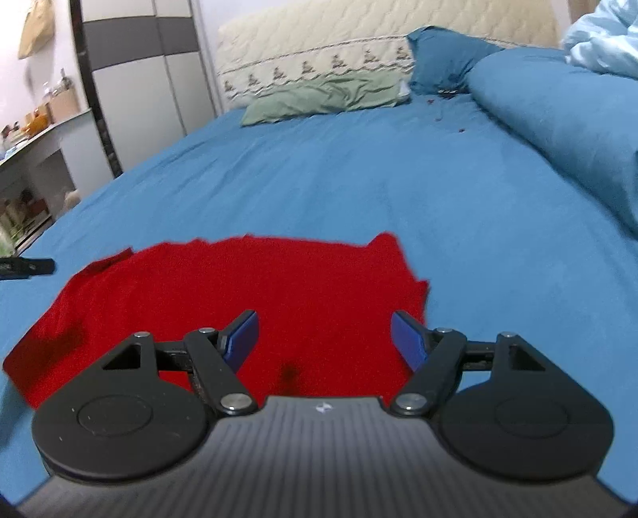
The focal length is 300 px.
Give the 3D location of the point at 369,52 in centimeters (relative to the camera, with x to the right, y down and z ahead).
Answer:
(20.7, -91.2, 109.8)

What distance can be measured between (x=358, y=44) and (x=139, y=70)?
3.624ft

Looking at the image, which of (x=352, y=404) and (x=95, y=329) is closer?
(x=352, y=404)

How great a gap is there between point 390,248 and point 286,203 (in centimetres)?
21.5

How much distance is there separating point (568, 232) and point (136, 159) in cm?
155.0

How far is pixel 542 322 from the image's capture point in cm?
17.5

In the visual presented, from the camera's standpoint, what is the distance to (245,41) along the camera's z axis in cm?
121.6

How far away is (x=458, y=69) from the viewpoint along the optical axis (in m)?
0.909

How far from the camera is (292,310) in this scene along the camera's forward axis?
9.67 inches

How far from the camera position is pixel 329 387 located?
0.174 m

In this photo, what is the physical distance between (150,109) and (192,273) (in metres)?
1.401

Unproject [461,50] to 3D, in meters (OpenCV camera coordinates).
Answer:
(0.557, -0.829, 0.893)

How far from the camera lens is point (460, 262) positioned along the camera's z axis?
10.15 inches

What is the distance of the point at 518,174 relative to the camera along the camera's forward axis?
1.239 ft

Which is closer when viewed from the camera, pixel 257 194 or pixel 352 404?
pixel 352 404

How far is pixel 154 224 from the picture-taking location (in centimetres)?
49.5

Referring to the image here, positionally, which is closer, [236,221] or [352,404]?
[352,404]
